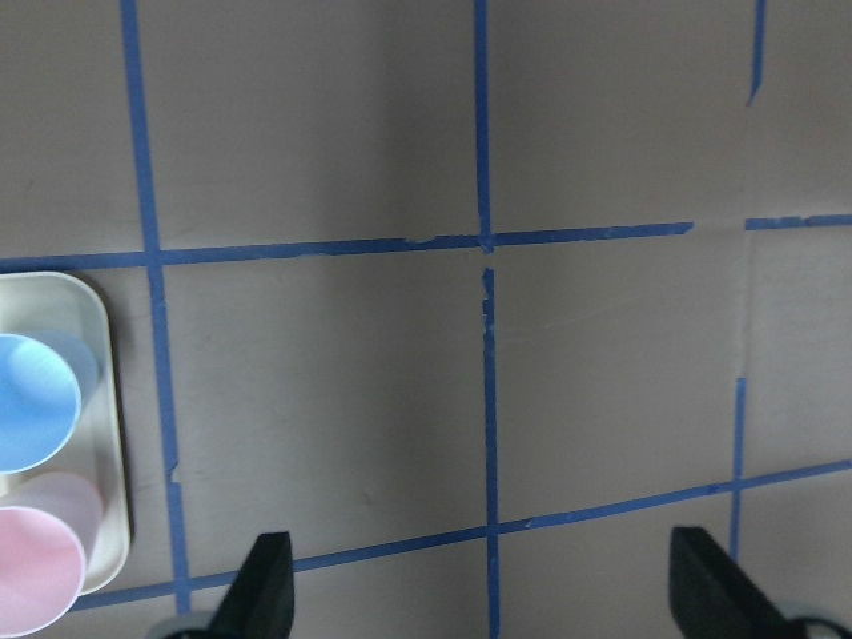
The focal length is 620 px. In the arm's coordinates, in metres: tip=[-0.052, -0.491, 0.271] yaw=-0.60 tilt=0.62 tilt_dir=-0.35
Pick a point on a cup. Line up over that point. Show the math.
Cup: pixel (48, 369)
Where the gripper would land: (199, 427)
Gap right in the image ≈ -0.084 m
Gap up in the image ≈ 0.041 m
Image right, in the arm's axes = (cos(yaw), sin(yaw)) = (cos(-0.60), sin(-0.60)) = (0.825, -0.565)
Image up, in the arm's axes = (-sin(yaw), cos(yaw)) = (0.565, 0.825)
Move = gap right · image right + gap up · image up = -0.084 · (0.825, -0.565) + 0.041 · (0.565, 0.825) = (-0.046, 0.081) m
New position = tip + move = (-0.052, -0.491) + (-0.046, 0.081) = (-0.098, -0.410) m
Length of the move = √((-0.046)² + 0.081²) = 0.093 m
Already lined up (within 0.02 m)? 0.093 ≥ 0.02, so no
